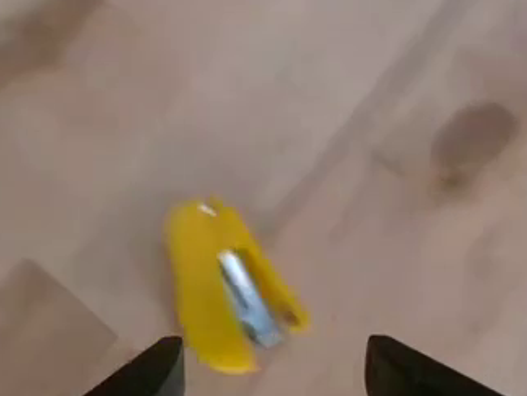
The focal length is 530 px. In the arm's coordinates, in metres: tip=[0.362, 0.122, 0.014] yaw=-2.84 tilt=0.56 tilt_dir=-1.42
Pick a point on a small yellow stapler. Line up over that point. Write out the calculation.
Small yellow stapler: at (226, 308)
Where the gripper would land: (267, 357)
Error right in the picture ~ -0.012 m
Error up in the picture ~ 0.010 m
Picture right, in the arm's axes = (cos(yaw), sin(yaw)) = (cos(-2.84), sin(-2.84)) = (-0.955, -0.297)
Picture up, in the arm's axes = (-sin(yaw), cos(yaw)) = (0.297, -0.955)
Move = error right * picture right + error up * picture up = -0.012 * (-0.955, -0.297) + 0.010 * (0.297, -0.955) = (0.014, -0.006) m
Goal = tip + move = (0.362, 0.122) + (0.014, -0.006) = (0.376, 0.116) m
Distance to move = sqrt(0.014**2 + (-0.006)**2) = 0.015 m
Lined up already (within 0.02 m)? 0.015 < 0.02, so yes
